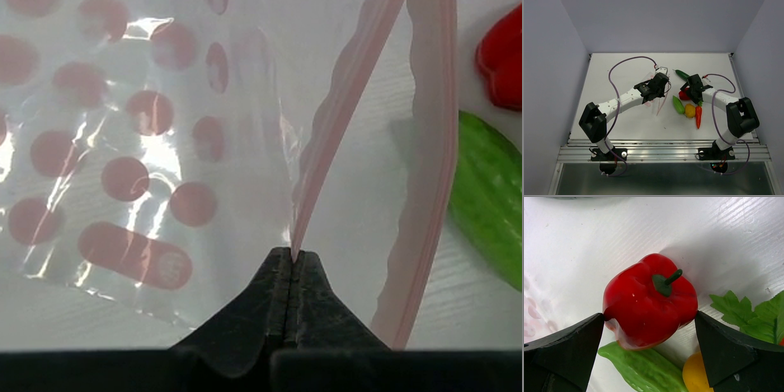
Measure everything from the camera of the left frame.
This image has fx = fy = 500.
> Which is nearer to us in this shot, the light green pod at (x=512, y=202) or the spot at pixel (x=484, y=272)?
light green pod at (x=512, y=202)
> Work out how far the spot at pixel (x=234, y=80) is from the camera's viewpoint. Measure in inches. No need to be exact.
11
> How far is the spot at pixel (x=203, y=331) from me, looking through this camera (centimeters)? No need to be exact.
9
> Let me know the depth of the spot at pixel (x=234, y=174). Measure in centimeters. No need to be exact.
29
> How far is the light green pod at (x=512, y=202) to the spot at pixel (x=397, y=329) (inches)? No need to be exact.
4
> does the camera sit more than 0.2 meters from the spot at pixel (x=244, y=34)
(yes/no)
yes
